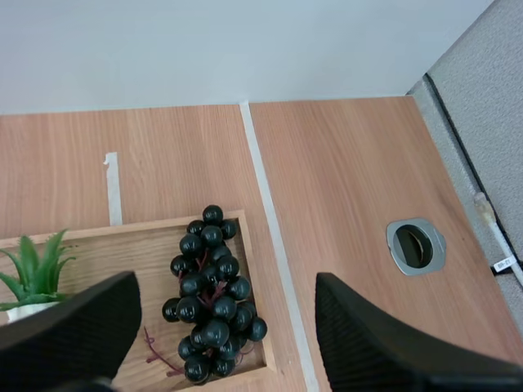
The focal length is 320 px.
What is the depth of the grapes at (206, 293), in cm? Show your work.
True size ≈ 13.5 cm
Edges: (187, 227), (230, 373)
Apparent size = √((230 - 187)² + (373 - 227)²) = 152 px
Depth = focal length · true size / apparent size = 320 · 13.5 / 152 = 28.4 cm
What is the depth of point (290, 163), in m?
0.394
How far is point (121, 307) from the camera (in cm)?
10.3
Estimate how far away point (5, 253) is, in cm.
26.3
